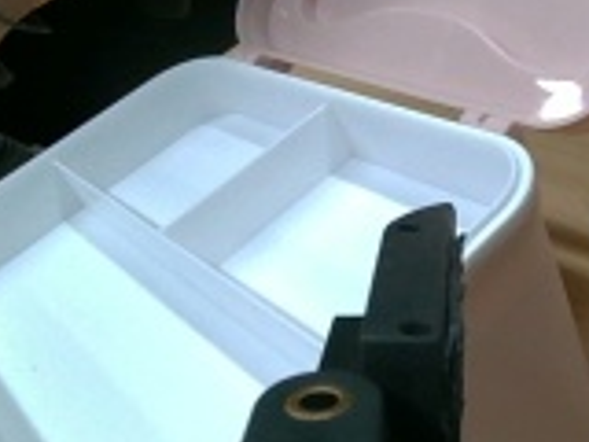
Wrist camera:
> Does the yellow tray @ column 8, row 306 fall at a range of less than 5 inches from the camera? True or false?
I can't see the yellow tray here.
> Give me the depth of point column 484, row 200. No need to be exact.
9 inches
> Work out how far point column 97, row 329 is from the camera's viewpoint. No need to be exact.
11 inches
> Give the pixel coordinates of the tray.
column 104, row 325
